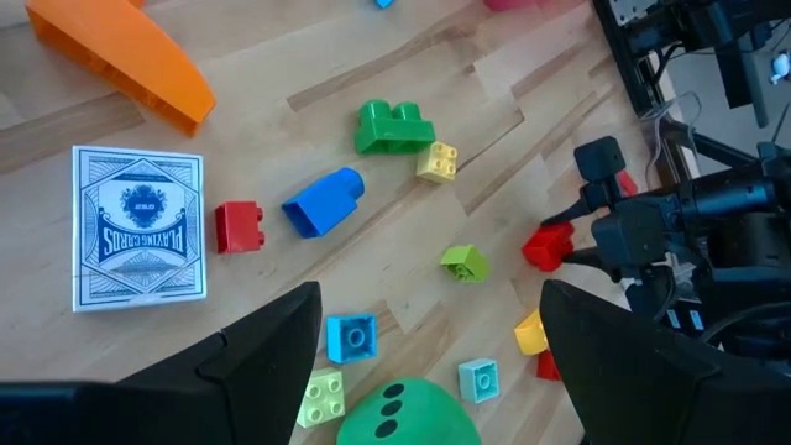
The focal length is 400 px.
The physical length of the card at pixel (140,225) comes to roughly 91 mm.
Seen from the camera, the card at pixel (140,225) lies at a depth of 231 mm.
